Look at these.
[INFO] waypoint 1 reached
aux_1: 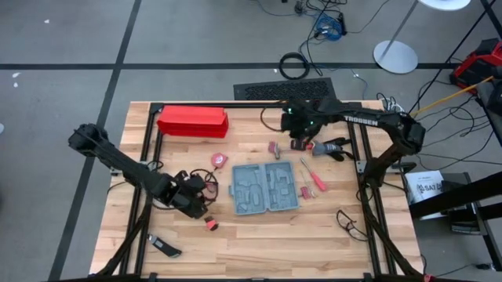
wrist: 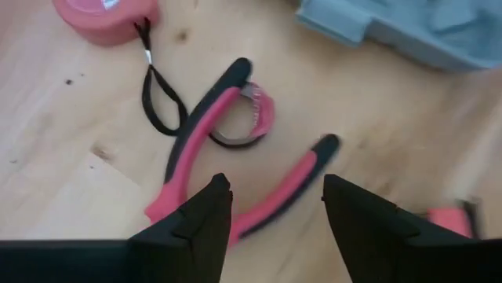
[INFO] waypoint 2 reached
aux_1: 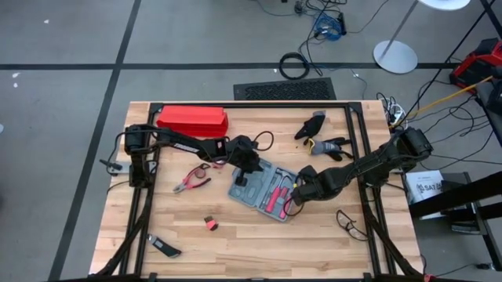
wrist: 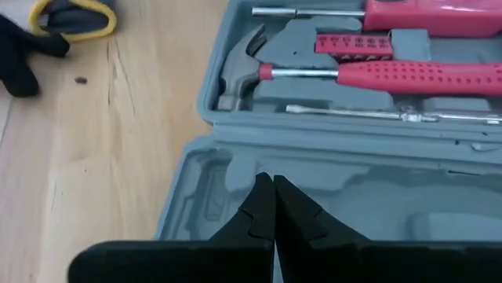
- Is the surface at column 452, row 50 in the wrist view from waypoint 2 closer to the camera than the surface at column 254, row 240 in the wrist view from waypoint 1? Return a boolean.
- false
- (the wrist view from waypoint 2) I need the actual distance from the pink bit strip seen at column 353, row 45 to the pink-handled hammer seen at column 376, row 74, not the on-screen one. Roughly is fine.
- 3 cm
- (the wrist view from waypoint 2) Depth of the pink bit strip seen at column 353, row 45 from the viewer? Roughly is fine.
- 18 cm
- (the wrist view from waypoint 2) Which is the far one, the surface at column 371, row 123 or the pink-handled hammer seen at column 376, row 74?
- the pink-handled hammer seen at column 376, row 74
